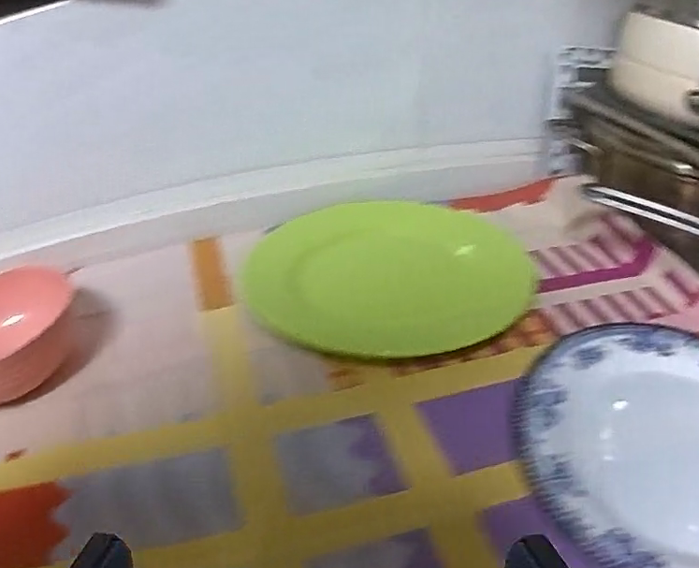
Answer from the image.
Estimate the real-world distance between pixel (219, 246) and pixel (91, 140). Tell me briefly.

Looks like 14.4 centimeters.

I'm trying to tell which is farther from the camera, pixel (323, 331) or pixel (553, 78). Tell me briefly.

My answer is pixel (553, 78).

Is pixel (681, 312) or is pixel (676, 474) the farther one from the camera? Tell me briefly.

Pixel (681, 312).

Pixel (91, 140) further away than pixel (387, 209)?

nope

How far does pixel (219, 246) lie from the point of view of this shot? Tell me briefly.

Looks like 48.2 centimeters.

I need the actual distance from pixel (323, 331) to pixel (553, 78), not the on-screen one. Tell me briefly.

Roughly 34.4 centimeters.

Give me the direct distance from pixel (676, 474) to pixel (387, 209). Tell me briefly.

It's about 32.5 centimeters.

